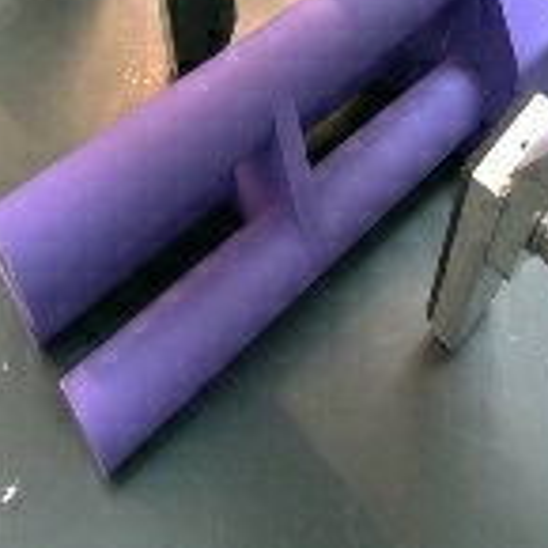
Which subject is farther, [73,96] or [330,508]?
[73,96]

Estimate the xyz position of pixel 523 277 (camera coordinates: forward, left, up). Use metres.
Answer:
(0.141, -0.060, -0.001)

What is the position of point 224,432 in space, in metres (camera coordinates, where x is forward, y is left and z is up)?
(0.118, 0.010, -0.024)

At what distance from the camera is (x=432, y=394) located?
0.124 meters

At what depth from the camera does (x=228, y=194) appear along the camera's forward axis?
139mm

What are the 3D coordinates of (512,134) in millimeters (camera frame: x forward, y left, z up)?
(113, -46, 20)

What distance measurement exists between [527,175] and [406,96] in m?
0.041

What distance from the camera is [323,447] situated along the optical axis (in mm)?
117

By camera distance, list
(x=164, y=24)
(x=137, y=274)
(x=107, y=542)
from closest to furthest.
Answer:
1. (x=107, y=542)
2. (x=137, y=274)
3. (x=164, y=24)

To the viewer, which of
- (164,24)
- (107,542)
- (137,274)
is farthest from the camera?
(164,24)

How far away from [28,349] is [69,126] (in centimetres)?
5.1

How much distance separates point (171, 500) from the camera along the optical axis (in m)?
0.111

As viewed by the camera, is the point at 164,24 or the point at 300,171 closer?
the point at 300,171

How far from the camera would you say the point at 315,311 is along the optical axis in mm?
133

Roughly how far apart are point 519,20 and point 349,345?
0.069 m

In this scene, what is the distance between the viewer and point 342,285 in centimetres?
13.6

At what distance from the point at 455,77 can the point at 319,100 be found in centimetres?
4.3

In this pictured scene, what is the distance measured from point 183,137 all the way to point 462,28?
0.253ft

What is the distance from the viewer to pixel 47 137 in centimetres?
15.3

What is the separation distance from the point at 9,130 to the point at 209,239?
59 millimetres

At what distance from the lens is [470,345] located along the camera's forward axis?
0.428 feet

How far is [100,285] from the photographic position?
10.4 centimetres
